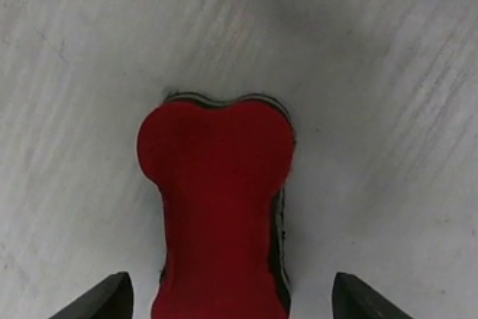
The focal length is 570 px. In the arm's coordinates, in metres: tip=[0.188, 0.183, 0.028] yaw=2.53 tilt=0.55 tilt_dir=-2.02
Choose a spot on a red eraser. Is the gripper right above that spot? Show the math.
Red eraser: pixel (215, 228)
Going straight down, the gripper lands at: (230, 287)
Offset right in the picture ≈ -0.003 m
Offset up in the picture ≈ 0.017 m
Picture right, in the arm's axes = (cos(yaw), sin(yaw)) = (cos(2.53), sin(2.53)) = (-0.819, 0.574)
Picture up, in the arm's axes = (-sin(yaw), cos(yaw)) = (-0.574, -0.819)
Move = offset right * picture right + offset up * picture up = -0.003 * (-0.819, 0.574) + 0.017 * (-0.574, -0.819) = (-0.007, -0.016) m
Goal = tip + move = (0.188, 0.183) + (-0.007, -0.016) = (0.181, 0.167) m
Distance to move = sqrt((-0.007)^2 + (-0.016)^2) = 0.017 m
Lined up (within 0.02 m)? 0.017 < 0.02, so yes
